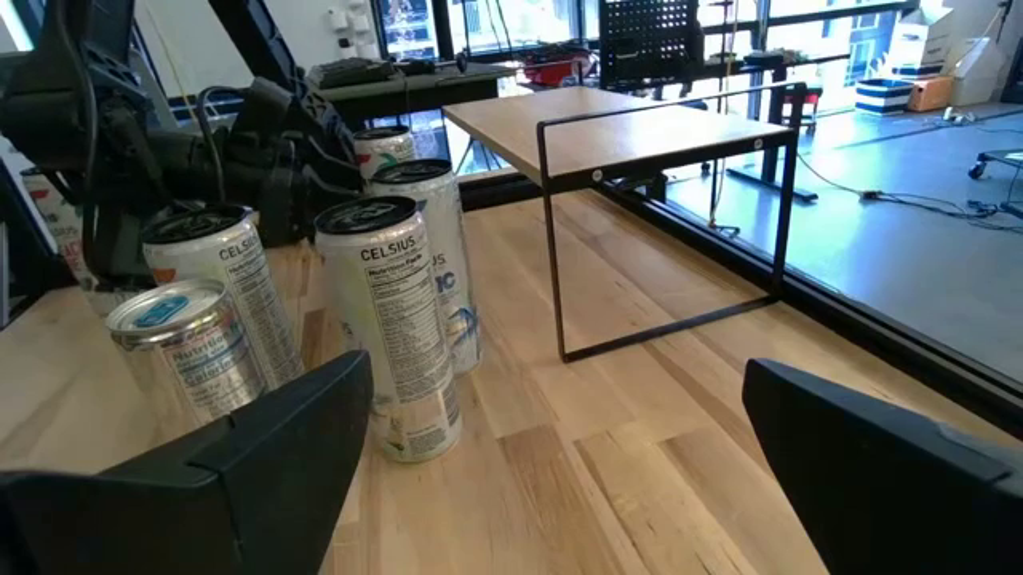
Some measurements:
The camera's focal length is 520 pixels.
the can seen at (x=371, y=230), width
A) 93mm
B) 53mm
C) 163mm
D) 30mm
B
Guess the length of the can seen at (x=371, y=230).
A) 160mm
B) 86mm
A
How far does the can seen at (x=371, y=230) sit from the canned beverage seen at (x=176, y=328)?
A) 212mm
B) 98mm
B
